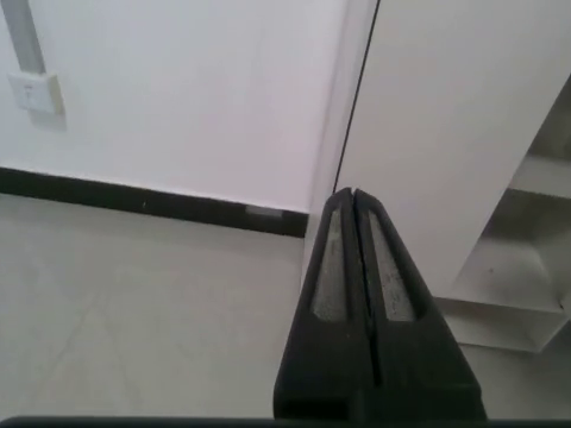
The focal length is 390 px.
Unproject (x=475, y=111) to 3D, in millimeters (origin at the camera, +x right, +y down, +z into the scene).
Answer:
(199, -109, 388)

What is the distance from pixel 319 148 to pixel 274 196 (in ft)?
0.42

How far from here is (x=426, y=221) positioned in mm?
476

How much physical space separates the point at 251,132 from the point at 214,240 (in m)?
0.21

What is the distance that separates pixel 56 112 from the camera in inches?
25.56

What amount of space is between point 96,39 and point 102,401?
0.51 metres

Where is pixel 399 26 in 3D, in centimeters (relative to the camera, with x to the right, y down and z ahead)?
(10.4, -17.3, 34.7)

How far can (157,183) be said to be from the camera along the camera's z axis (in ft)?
2.38

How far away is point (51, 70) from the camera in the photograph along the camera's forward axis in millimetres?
629

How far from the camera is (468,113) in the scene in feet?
1.28

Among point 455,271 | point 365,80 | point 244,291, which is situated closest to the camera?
point 365,80

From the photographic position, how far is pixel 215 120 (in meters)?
0.65

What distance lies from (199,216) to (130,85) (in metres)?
0.25

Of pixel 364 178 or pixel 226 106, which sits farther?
pixel 226 106

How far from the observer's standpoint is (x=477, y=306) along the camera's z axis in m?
0.68

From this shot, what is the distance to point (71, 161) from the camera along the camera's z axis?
0.71 m

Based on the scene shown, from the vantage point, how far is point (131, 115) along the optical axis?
659 mm

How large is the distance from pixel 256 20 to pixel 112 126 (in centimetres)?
30.0

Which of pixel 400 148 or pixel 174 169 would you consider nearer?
pixel 400 148

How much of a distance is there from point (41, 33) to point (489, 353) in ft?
2.89

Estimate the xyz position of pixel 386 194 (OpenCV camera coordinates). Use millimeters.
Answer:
(120, -24, 454)

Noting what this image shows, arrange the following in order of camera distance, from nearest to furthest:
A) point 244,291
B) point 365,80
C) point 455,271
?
1. point 365,80
2. point 455,271
3. point 244,291

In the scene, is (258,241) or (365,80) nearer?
(365,80)
